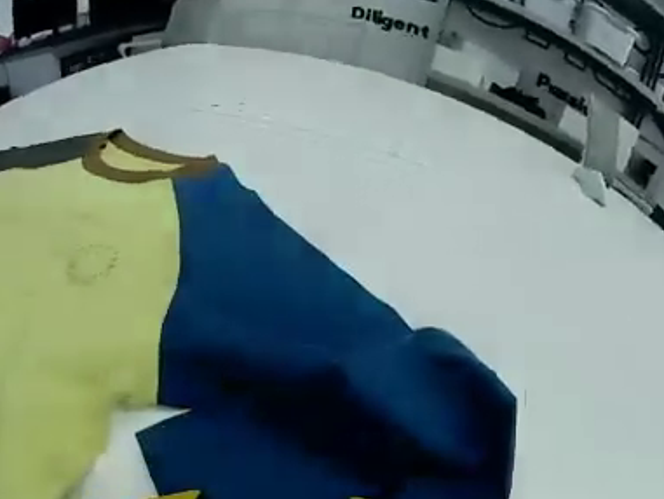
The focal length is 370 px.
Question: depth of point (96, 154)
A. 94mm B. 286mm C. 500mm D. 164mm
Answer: B. 286mm

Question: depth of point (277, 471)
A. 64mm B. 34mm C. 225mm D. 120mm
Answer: D. 120mm

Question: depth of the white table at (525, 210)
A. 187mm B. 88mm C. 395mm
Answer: C. 395mm

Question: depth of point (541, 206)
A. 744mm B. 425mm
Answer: B. 425mm

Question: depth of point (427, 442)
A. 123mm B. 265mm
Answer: A. 123mm

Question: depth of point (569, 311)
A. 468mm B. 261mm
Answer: B. 261mm

